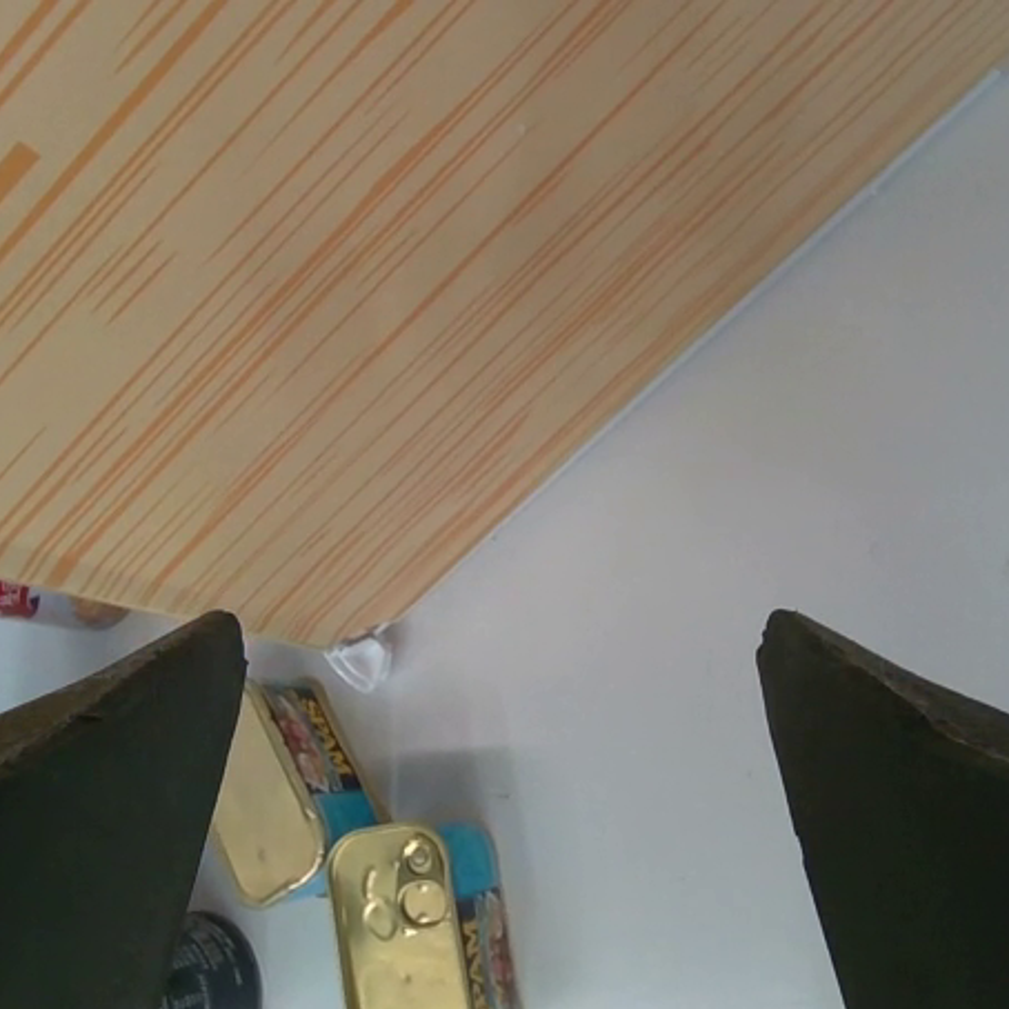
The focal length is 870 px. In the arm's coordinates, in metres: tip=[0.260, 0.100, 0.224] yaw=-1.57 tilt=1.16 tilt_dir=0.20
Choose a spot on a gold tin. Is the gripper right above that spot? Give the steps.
Gold tin: at (421, 961)
Where the gripper would land: (719, 687)
Error right in the image ≈ -0.107 m
Error up in the image ≈ -0.102 m
Image right, in the arm's axes = (cos(yaw), sin(yaw)) = (cos(-1.57), sin(-1.57)) = (0.001, -1.000)
Image up, in the arm's axes = (-sin(yaw), cos(yaw)) = (1.000, 0.001)
Move = error right × image right + error up × image up = -0.107 × (0.001, -1.000) + (-0.102) × (1.000, 0.001) = (-0.102, 0.107) m
Target = tip + move = (0.260, 0.100) + (-0.102, 0.107) = (0.158, 0.207) m
Length of the move = √((-0.102)² + 0.107²) = 0.148 m
Lined up (within 0.02 m)? 0.148 ≥ 0.02, so no
